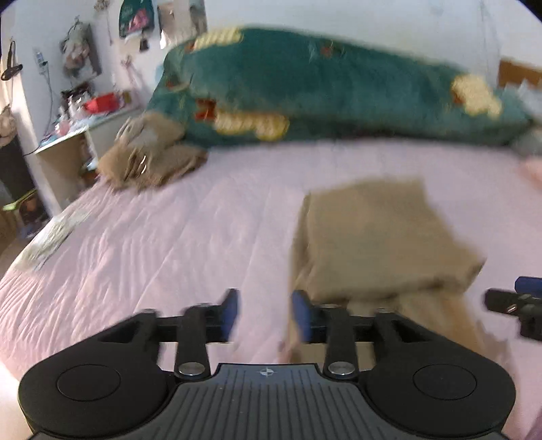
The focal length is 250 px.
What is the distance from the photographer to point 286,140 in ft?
2.298

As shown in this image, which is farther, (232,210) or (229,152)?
(229,152)

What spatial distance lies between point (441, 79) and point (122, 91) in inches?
68.45

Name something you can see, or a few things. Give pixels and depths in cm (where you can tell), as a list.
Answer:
- pink bed sheet [152,244]: 38.7 cm
- cluttered white desk [68,135]: 97.4 cm
- tan garment [383,237]
- big teal quilt [322,88]: 59.8 cm

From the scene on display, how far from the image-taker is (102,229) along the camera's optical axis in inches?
17.30

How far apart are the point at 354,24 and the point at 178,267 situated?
4.534 feet

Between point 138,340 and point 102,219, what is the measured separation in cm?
51.7

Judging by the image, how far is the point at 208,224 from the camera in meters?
0.425

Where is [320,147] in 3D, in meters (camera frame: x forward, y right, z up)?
(0.682, 0.153, 0.235)

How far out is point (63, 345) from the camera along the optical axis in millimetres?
228

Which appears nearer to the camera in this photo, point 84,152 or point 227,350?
point 227,350

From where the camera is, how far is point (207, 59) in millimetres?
624

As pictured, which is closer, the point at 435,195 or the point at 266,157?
the point at 435,195

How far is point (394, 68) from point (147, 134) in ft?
2.662

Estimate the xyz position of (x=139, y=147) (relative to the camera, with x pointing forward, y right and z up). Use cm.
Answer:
(57.1, -32.7, 21.3)

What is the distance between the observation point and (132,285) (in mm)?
309

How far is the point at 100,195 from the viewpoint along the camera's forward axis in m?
0.584

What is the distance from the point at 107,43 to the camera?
1097mm
